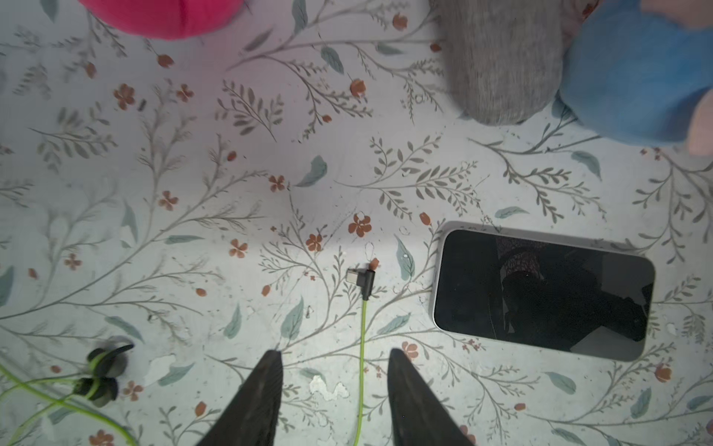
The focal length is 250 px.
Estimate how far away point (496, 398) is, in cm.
18.1
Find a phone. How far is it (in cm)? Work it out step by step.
Pixel: (528, 291)
Opposite edges: (533, 345), (550, 242)
Apparent span = sqrt((550 - 533)^2 + (345 - 242)^2) = 104 px
Real span: about 6.9 cm
Depth = focal length * real span / apparent span = 250 * 6.9 / 104 = 16.6 cm
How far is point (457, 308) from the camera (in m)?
0.174
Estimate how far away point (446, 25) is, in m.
0.168
